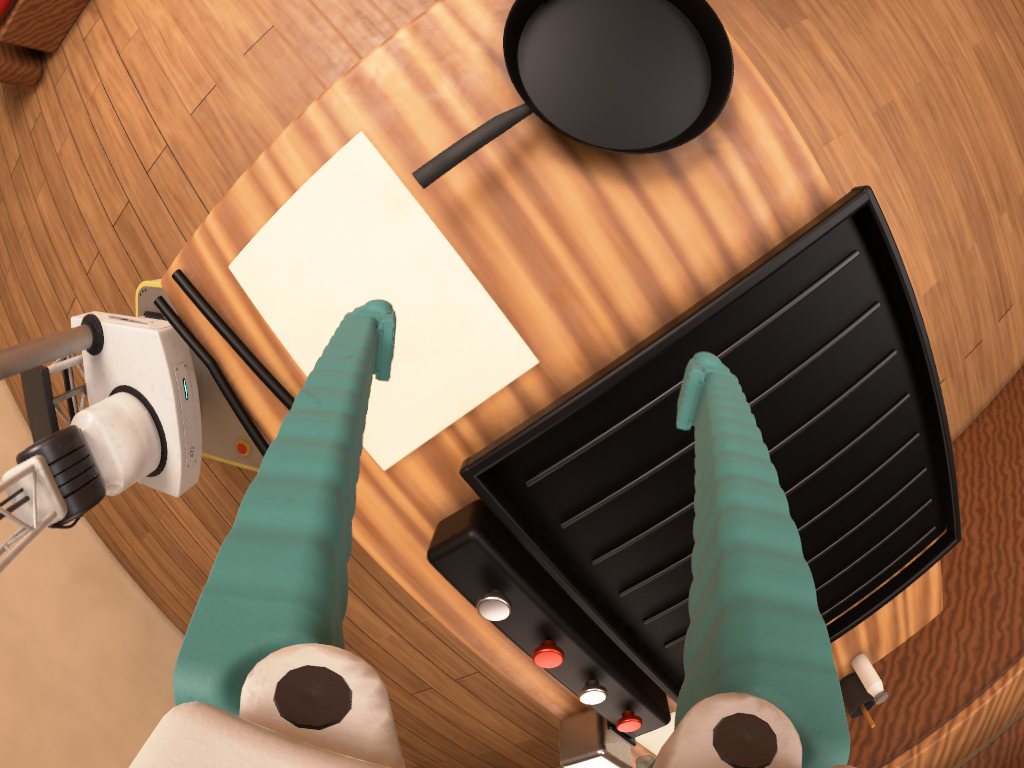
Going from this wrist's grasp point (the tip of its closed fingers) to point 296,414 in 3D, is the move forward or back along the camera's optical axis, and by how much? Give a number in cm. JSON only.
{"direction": "back", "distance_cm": 17.9}

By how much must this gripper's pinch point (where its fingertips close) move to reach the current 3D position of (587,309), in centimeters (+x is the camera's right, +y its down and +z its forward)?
(7.0, -7.0, 23.0)

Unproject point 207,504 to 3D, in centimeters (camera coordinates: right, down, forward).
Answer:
(-124.8, 49.4, 157.3)

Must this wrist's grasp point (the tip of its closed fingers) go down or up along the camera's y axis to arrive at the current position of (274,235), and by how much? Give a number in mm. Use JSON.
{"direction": "up", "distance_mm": 175}

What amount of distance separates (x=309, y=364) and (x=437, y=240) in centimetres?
23.5

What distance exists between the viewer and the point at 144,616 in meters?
1.742

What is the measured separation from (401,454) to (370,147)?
0.393m

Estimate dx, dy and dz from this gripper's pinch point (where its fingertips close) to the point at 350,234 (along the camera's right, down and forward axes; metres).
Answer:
(-0.214, -0.165, 0.217)

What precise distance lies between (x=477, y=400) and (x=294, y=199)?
0.349 m

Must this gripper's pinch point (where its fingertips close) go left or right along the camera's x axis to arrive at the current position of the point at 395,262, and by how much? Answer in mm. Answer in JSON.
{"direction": "left", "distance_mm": 157}

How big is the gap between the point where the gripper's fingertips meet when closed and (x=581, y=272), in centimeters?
25.3

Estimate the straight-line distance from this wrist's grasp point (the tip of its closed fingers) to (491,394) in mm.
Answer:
269

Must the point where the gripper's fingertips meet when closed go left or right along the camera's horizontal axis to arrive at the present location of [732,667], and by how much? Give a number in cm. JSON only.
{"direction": "right", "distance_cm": 1.8}

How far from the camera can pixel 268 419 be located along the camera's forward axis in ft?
1.981

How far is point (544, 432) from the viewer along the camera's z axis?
517 mm

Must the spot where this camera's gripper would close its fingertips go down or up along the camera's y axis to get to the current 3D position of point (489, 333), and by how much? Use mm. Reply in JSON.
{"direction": "up", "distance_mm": 43}

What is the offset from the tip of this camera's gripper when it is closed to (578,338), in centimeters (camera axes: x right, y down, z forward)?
(6.0, -3.7, 24.1)

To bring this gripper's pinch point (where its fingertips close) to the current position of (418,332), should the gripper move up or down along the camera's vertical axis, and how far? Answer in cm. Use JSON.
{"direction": "up", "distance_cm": 4.5}

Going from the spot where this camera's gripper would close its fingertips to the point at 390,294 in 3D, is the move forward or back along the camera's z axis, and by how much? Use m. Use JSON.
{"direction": "forward", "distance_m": 0.236}

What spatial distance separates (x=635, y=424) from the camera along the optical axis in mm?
540
